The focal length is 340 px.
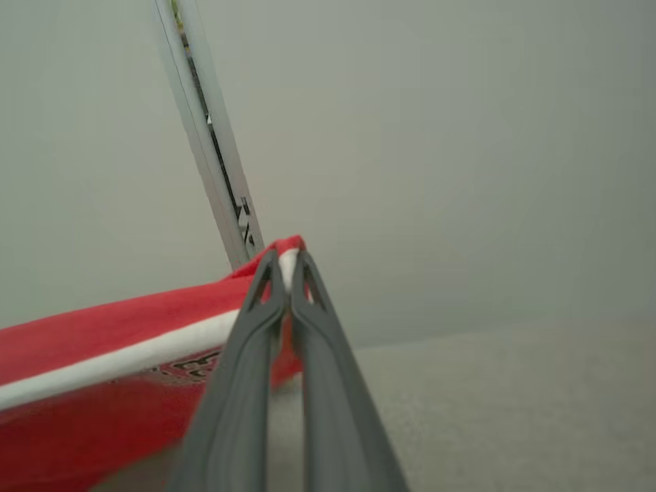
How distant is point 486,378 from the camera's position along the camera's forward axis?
0.334 m

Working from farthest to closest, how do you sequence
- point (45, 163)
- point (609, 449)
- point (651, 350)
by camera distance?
point (45, 163), point (651, 350), point (609, 449)

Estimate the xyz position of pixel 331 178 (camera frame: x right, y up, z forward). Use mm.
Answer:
(4, 116, 575)

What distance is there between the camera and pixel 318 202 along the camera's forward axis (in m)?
0.587

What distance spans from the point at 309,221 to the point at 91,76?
441mm

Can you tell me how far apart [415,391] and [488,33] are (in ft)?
1.662

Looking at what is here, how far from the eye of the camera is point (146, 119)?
21.00 inches

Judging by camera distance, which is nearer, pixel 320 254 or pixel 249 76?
pixel 249 76

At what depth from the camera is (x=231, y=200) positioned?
0.593m

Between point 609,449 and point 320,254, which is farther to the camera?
point 320,254

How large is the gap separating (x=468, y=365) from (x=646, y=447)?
14.2cm

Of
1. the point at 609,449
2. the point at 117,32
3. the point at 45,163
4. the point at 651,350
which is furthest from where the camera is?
the point at 45,163

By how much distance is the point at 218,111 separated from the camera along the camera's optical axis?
21.17 inches

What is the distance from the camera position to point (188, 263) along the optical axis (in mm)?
609

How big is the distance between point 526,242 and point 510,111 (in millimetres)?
220

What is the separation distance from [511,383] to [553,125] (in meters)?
0.425

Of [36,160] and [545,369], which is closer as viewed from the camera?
[545,369]

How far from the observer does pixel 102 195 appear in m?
0.566

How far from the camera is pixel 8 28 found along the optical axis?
18.72 inches

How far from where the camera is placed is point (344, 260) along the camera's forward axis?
0.620 metres

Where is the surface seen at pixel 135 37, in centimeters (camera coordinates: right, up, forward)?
(-30.8, 33.6, 49.6)

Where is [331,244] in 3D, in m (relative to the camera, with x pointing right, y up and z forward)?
(0.004, 0.004, 0.611)

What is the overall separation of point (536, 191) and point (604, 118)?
140mm
